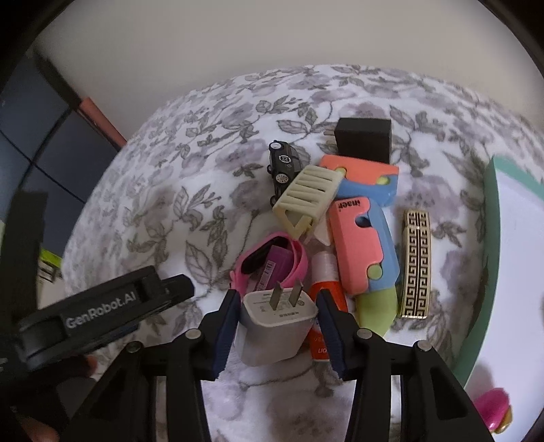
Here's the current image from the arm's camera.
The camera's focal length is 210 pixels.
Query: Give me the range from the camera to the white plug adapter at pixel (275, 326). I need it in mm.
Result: 99 millimeters
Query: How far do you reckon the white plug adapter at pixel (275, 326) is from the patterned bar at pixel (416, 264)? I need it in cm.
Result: 10.1 centimeters
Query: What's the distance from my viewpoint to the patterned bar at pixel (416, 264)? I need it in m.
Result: 0.118 meters
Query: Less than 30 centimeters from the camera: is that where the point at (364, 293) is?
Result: yes
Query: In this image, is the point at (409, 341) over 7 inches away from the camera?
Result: no
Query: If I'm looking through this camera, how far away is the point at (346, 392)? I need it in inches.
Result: 4.3 inches
